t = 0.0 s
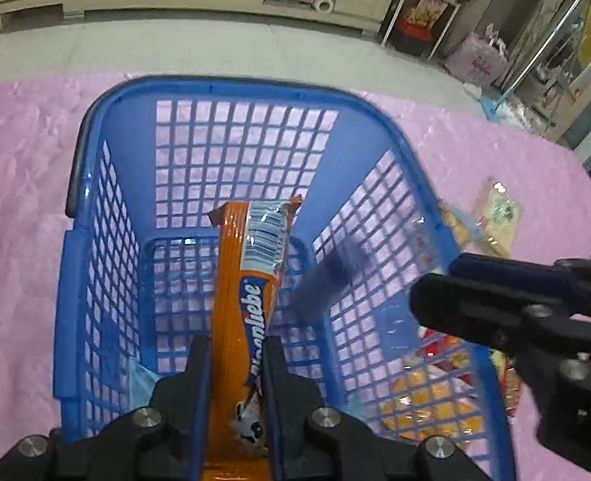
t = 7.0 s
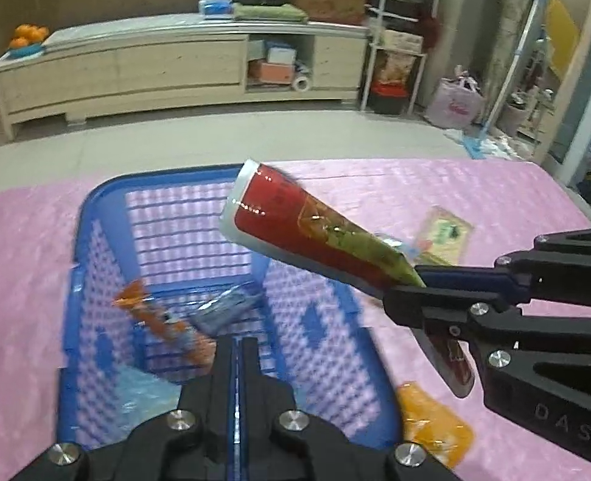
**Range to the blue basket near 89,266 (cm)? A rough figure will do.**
23

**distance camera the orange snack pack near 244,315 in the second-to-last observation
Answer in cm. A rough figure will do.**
12

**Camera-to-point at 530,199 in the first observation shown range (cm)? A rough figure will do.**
48

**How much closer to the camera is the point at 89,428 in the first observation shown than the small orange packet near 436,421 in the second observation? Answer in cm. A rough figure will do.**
20

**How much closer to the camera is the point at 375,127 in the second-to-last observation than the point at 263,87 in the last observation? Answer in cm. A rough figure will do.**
143

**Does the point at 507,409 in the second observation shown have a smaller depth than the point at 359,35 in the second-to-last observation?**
yes

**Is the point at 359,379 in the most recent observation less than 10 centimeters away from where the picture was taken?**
no

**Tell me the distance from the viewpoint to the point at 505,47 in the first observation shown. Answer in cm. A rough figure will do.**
160

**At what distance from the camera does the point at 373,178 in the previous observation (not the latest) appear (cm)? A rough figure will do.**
23

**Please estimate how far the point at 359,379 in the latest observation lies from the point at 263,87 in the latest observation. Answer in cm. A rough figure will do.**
166

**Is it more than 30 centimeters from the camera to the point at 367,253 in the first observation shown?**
no

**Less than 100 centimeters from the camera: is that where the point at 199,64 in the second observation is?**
no

